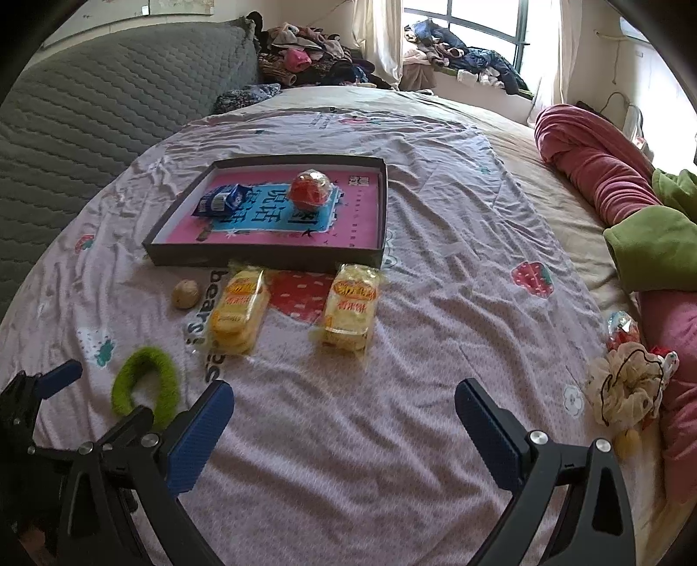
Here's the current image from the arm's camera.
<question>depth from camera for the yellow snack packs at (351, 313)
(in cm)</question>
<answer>20.9 centimeters</answer>
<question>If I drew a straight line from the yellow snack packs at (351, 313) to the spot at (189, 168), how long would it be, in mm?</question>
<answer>509 millimeters</answer>
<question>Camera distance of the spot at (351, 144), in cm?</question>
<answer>46.5 centimeters</answer>
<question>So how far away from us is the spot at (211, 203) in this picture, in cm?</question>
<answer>31.9 centimeters</answer>
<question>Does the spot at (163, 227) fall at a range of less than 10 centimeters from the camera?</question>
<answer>No</answer>
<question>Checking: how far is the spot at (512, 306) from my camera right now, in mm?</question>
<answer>238 millimeters</answer>
